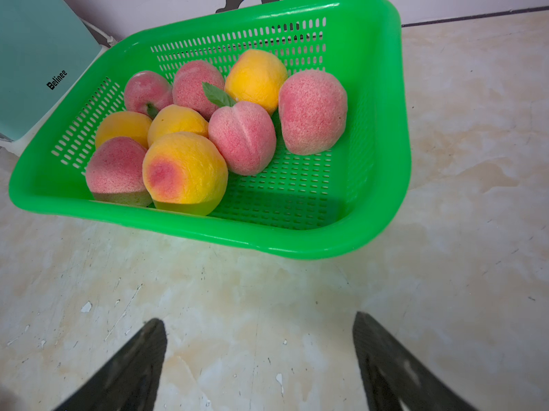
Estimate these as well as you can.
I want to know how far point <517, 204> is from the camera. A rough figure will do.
21 cm
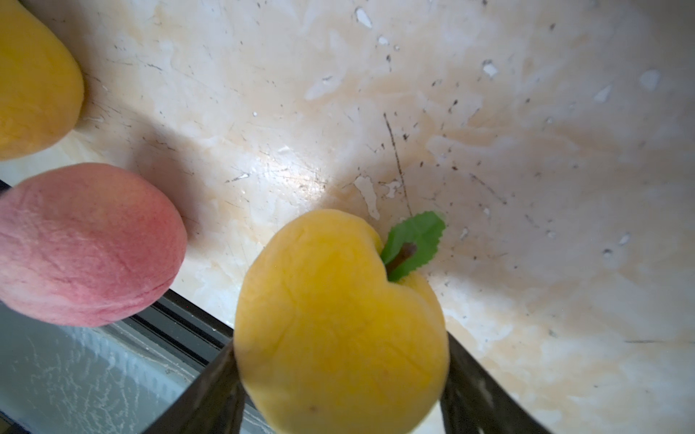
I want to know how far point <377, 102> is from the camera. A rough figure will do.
10 cm
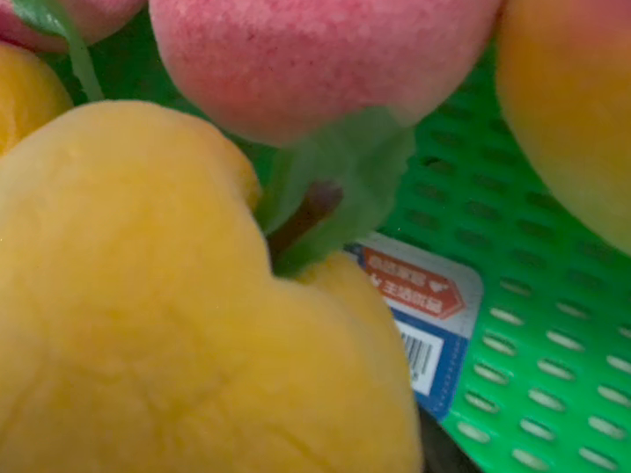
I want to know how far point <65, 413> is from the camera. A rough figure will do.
7 cm
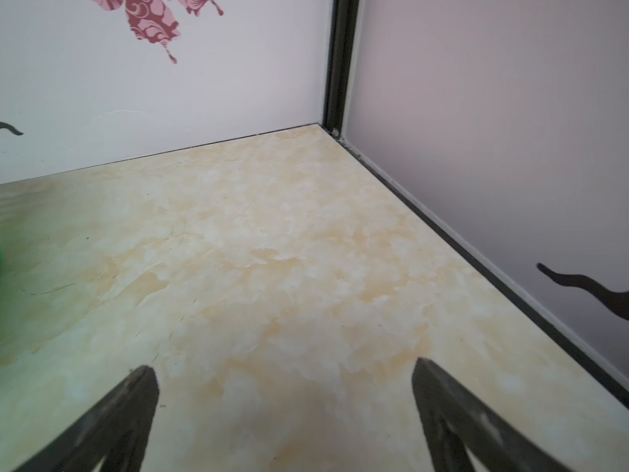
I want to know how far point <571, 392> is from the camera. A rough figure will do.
20 cm
